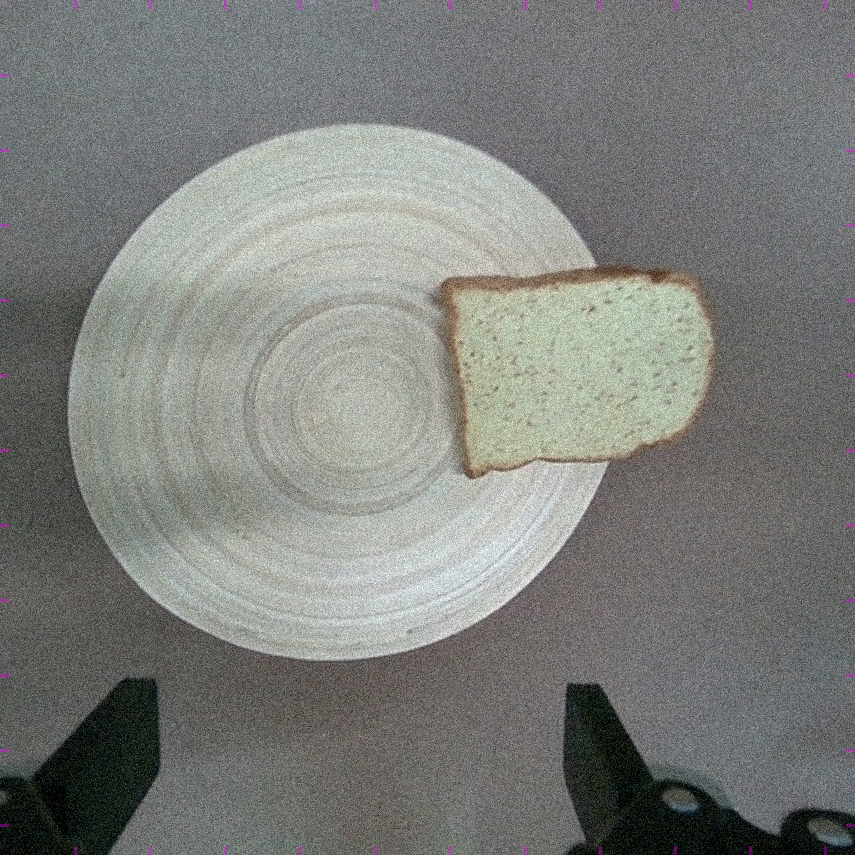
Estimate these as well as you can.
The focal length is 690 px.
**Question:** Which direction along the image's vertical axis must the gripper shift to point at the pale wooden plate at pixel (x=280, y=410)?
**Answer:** up

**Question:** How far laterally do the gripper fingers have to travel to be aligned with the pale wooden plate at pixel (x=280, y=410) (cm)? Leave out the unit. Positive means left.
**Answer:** 6.1

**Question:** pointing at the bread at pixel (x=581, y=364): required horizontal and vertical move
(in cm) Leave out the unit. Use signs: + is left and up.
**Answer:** (-10.5, 8.2)

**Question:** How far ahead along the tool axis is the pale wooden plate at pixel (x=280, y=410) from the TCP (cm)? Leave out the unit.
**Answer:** 22.6

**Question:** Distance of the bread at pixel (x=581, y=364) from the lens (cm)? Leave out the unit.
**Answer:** 37.8

